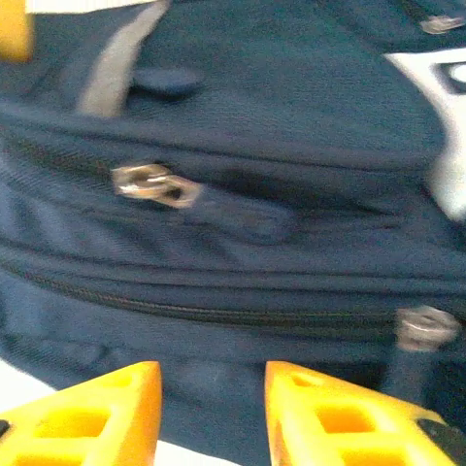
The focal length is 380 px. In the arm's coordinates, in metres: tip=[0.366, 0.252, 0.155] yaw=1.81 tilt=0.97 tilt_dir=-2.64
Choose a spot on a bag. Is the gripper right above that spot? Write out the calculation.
Bag: at (184, 272)
Where the gripper would land: (246, 390)
Gap right in the picture ≈ -0.011 m
Gap up in the picture ≈ 0.031 m
Picture right, in the arm's axes = (cos(yaw), sin(yaw)) = (cos(1.81), sin(1.81)) = (-0.237, 0.972)
Picture up, in the arm's axes = (-sin(yaw), cos(yaw)) = (-0.972, -0.237)
Move = gap right * picture right + gap up * picture up = -0.011 * (-0.237, 0.972) + 0.031 * (-0.972, -0.237) = (-0.028, -0.018) m
Goal = tip + move = (0.366, 0.252) + (-0.028, -0.018) = (0.338, 0.234) m
Length of the move = sqrt((-0.028)^2 + (-0.018)^2) = 0.033 m
Lined up (within 0.02 m)? 0.033 >= 0.02, so no
